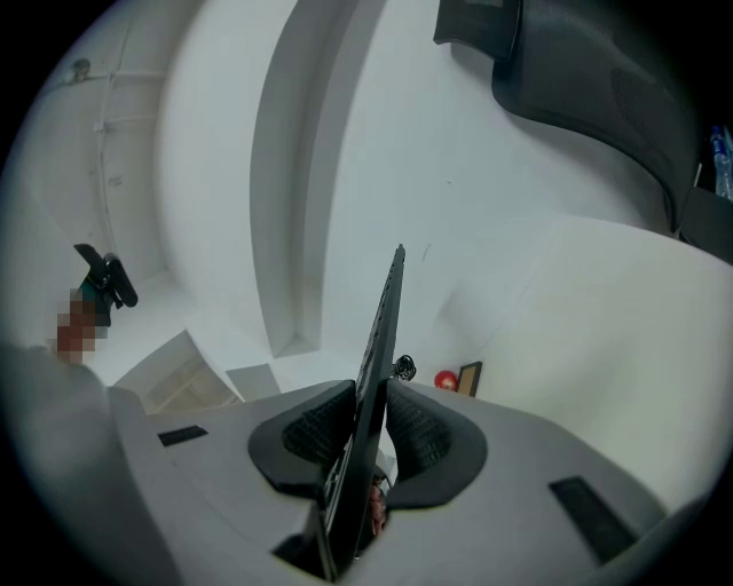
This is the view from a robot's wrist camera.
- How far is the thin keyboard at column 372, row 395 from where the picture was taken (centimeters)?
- Roughly 9.7 centimeters.
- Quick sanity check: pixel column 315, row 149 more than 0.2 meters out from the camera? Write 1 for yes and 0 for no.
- 1
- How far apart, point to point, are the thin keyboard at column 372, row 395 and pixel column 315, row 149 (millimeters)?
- Just about 467 millimeters.
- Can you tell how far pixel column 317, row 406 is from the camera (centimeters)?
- Close to 6.9 centimeters.
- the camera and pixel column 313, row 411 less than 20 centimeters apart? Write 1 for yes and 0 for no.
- 1
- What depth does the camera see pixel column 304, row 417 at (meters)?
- It's 0.059 meters away.
